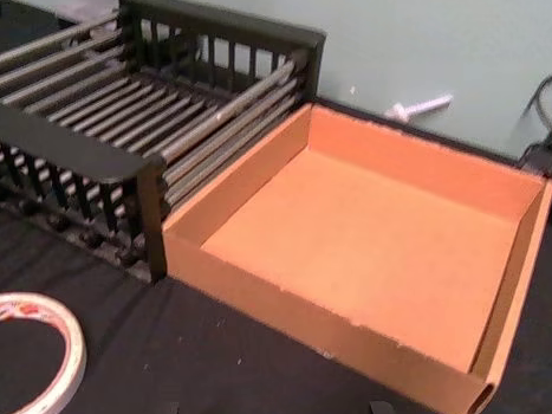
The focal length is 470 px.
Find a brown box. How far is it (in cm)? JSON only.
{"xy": [380, 245], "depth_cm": 33.3}
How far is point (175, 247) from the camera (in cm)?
28.4
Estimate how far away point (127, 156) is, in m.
0.245
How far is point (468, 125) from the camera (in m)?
0.445
